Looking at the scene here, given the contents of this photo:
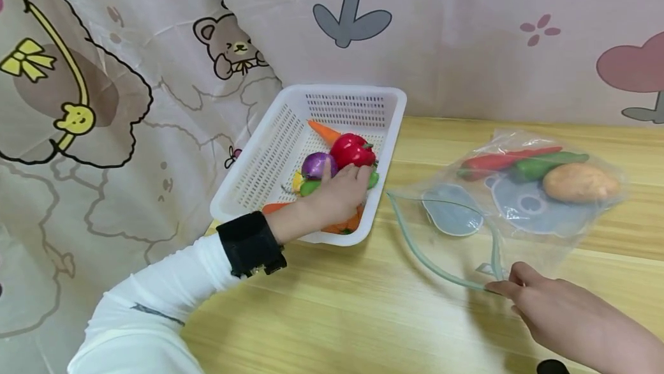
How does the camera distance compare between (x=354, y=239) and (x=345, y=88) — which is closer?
(x=354, y=239)

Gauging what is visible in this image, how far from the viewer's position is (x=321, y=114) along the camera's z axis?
643mm

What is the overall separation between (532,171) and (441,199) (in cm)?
15.5

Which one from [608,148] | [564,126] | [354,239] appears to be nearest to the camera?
[354,239]

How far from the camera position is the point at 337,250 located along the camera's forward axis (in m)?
0.505

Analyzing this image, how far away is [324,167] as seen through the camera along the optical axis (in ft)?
1.470

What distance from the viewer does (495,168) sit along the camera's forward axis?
467 mm

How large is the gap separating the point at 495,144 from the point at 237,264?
0.466 metres

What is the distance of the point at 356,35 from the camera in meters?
0.452

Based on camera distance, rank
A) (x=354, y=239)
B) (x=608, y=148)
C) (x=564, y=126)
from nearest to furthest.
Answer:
1. (x=354, y=239)
2. (x=608, y=148)
3. (x=564, y=126)

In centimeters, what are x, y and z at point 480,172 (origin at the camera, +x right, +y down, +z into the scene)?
(25.3, -2.7, 47.7)

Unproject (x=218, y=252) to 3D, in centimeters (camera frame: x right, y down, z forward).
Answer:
(-11.6, 7.5, 31.4)

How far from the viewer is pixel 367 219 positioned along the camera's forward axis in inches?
16.26

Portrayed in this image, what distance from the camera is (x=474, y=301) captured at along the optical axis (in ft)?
1.344

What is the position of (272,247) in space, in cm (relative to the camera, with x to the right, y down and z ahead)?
(-6.4, 7.2, 32.8)

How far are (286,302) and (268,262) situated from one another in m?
0.167

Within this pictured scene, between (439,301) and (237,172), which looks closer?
(439,301)

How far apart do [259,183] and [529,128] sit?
528mm

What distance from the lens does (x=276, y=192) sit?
0.596 metres

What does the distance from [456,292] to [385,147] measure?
10.47 inches

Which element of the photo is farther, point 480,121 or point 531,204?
point 480,121

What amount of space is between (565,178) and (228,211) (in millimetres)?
540

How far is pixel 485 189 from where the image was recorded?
1.599ft
